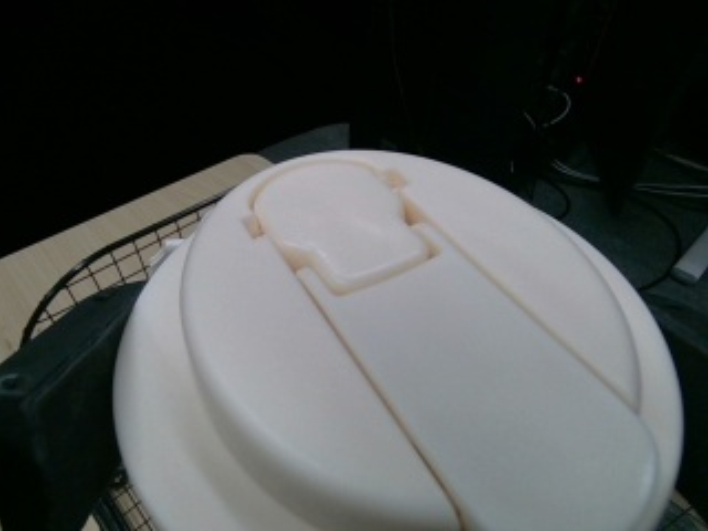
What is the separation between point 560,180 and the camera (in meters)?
1.855

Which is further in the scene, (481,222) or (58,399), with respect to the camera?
(481,222)

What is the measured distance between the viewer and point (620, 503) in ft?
0.178

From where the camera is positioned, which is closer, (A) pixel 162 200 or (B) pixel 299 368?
(B) pixel 299 368

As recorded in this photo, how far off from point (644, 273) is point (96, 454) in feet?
5.578

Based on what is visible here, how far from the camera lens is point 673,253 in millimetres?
1570

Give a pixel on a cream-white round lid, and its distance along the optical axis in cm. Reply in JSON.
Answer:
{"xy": [401, 357], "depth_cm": 6.4}

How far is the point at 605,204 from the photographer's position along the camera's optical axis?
174.8 centimetres

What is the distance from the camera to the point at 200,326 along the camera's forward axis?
0.064 m

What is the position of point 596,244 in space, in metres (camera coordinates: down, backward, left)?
(-0.068, -1.592, -0.779)

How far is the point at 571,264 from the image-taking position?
0.261ft

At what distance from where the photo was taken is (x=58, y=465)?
0.062 meters

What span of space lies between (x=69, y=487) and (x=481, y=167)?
5.655ft

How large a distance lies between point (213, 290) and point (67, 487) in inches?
1.32

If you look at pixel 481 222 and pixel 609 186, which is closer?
pixel 481 222

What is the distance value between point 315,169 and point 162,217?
0.470 metres

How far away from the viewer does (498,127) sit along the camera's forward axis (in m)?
1.568

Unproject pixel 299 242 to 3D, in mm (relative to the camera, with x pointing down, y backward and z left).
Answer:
(-4, -77, 9)
